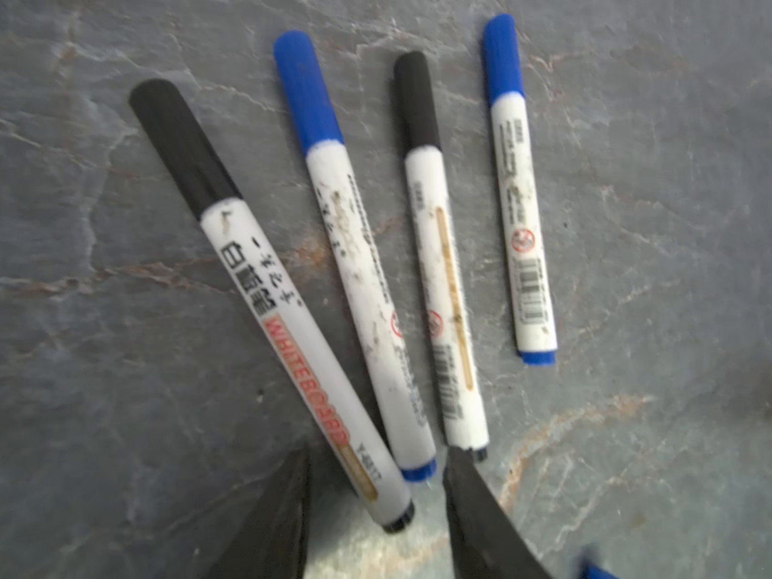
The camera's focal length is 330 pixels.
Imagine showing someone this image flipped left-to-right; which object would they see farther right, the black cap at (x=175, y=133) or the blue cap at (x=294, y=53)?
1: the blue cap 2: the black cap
2
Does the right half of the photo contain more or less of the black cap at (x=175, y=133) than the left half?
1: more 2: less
2
